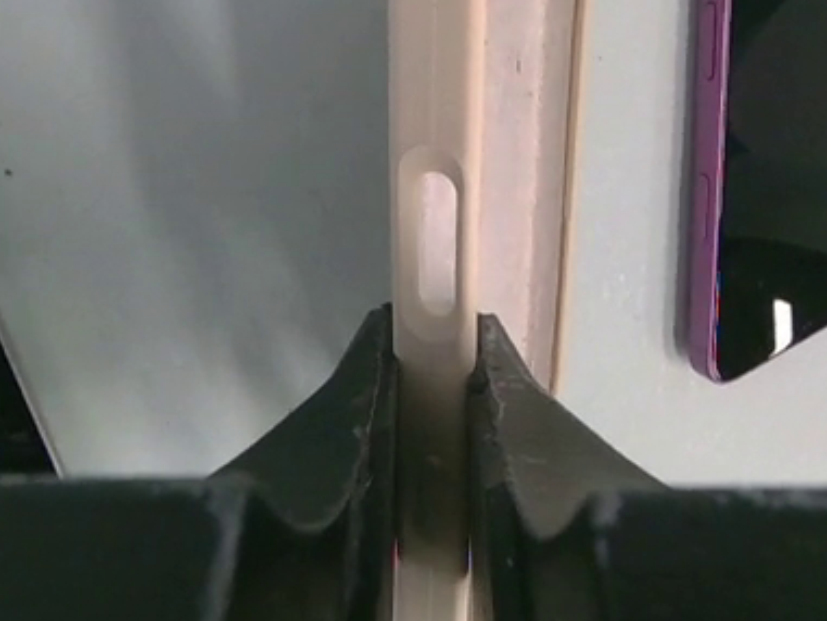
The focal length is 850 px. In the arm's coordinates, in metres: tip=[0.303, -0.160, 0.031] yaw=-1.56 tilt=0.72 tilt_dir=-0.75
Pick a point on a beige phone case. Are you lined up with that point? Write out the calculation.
Beige phone case: at (465, 259)
Going straight down, the gripper lands at: (379, 284)
Offset right in the image ≈ -0.014 m, ignoring height (the point only appears right of the landing spot because of the viewpoint)
Offset up in the image ≈ 0.027 m
Image right, in the arm's axes = (cos(yaw), sin(yaw)) = (cos(-1.56), sin(-1.56)) = (0.011, -1.000)
Image up, in the arm's axes = (-sin(yaw), cos(yaw)) = (1.000, 0.011)
Move = offset right × image right + offset up × image up = -0.014 × (0.011, -1.000) + 0.027 × (1.000, 0.011) = (0.027, 0.014) m
New position = tip + move = (0.303, -0.160) + (0.027, 0.014) = (0.330, -0.146) m
Length of the move = √(0.027² + 0.014²) = 0.030 m
Lined up (within 0.02 m)? 0.030 ≥ 0.02, so no
